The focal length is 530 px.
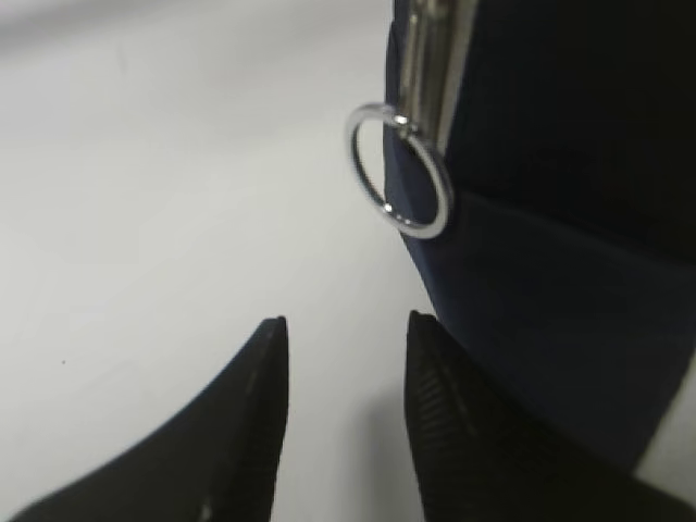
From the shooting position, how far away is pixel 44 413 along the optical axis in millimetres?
194

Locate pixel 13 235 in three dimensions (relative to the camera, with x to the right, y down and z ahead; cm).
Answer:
(-16.0, -0.2, 25.5)

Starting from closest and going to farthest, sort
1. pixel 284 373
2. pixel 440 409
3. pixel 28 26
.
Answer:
1. pixel 440 409
2. pixel 284 373
3. pixel 28 26

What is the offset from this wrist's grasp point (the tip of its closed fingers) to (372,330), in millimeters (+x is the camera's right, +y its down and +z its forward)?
(9, 9, 82)

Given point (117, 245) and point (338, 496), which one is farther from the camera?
point (117, 245)

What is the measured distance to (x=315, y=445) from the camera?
0.175 metres

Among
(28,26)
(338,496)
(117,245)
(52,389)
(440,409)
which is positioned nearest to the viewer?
(440,409)

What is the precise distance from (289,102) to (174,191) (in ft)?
0.273

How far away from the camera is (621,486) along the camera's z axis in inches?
2.41

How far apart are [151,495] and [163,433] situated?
16 millimetres

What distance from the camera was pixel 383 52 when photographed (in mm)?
321

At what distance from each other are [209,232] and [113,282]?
4.5 centimetres

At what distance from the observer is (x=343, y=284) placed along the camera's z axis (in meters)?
0.218

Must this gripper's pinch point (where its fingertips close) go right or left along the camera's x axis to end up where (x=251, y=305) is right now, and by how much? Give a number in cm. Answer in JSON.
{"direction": "left", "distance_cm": 3.9}

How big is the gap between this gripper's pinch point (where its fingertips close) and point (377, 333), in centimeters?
8.3

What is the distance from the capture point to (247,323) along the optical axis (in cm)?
20.9

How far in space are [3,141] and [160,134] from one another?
0.092m

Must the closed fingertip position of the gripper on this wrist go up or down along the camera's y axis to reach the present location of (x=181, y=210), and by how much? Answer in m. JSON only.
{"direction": "up", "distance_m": 0.040}

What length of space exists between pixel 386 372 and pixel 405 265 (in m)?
0.048

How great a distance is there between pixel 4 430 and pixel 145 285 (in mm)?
70

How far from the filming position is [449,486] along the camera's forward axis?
82mm

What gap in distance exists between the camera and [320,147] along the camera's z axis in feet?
0.890

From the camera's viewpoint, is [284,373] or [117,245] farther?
[117,245]

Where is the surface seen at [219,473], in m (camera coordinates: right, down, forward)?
(-0.016, 0.028, 0.065)

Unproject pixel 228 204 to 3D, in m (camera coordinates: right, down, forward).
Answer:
(-0.057, -0.017, 0.252)

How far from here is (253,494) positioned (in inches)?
3.22
